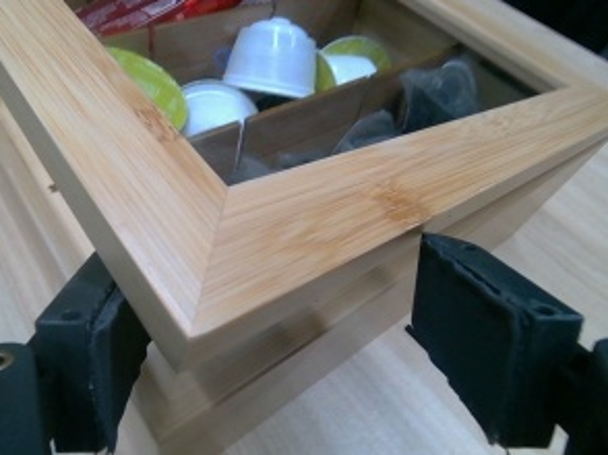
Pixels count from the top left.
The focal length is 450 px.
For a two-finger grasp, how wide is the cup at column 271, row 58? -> A gripper closing on the cup at column 271, row 58 needs an opening of about 3.9 cm.
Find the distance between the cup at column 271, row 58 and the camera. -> In this image, the depth of the cup at column 271, row 58 is roughly 20.4 cm.
